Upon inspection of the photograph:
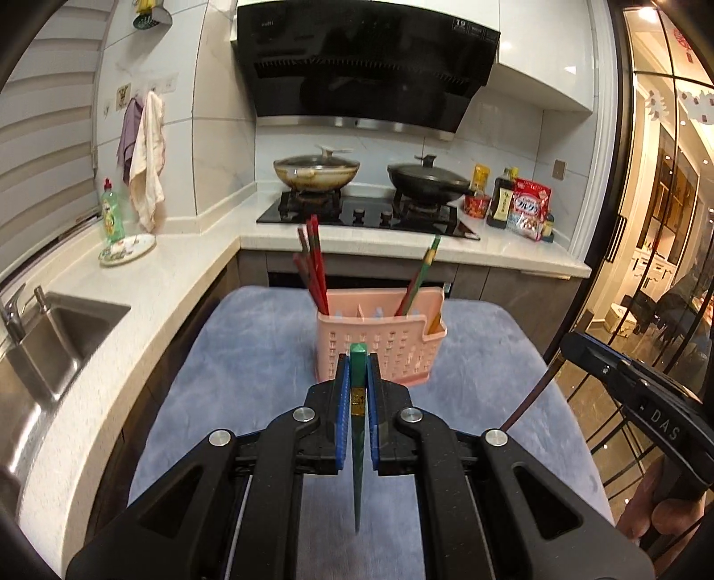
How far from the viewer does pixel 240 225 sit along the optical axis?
808mm

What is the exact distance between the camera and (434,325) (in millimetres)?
414

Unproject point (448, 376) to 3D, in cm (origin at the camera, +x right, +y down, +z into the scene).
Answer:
(15.8, 15.2, 44.8)

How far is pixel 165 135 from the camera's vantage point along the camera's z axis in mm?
564

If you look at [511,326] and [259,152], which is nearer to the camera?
[511,326]

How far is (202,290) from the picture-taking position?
21.35 inches

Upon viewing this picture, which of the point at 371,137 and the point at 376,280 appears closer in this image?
the point at 376,280

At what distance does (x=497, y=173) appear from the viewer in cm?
121.1

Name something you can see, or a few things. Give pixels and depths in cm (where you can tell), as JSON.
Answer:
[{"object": "pink holder", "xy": [384, 353]}, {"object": "blue tabletop", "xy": [250, 357], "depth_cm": 43.6}, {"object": "green chopstick", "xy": [357, 428]}]

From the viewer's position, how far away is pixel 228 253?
26.44 inches

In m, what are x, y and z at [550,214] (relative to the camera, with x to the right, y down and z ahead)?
(0.886, -0.344, 1.002)

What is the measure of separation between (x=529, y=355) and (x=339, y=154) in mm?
1115

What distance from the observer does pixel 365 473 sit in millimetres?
291

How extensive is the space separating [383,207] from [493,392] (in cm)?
84.7

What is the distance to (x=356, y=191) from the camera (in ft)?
4.065

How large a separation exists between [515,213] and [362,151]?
0.750 m

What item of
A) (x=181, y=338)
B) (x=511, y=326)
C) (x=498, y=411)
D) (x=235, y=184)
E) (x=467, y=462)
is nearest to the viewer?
(x=467, y=462)

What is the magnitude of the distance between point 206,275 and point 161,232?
1.191 ft
